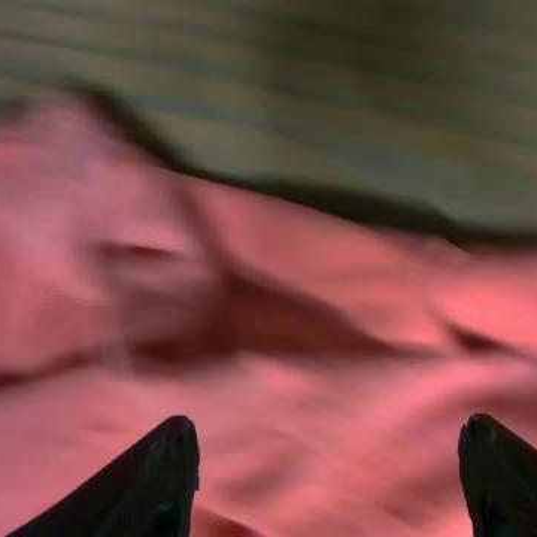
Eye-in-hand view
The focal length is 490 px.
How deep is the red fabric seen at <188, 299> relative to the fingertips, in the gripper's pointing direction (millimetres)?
Roughly 95 millimetres.
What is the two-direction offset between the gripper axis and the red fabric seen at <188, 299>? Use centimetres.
Left: 5.5 centimetres, down: 2.2 centimetres.
